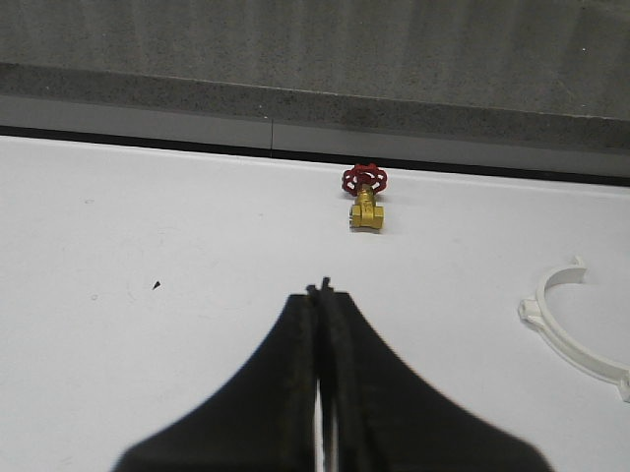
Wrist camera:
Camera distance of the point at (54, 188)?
about 53.3 centimeters
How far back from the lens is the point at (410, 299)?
about 44.7 centimeters
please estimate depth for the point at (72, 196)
about 52.4 centimeters
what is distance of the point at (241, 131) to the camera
about 60.1 centimeters
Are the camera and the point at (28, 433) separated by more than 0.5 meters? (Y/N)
N
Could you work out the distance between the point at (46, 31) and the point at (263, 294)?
about 43.3 centimeters
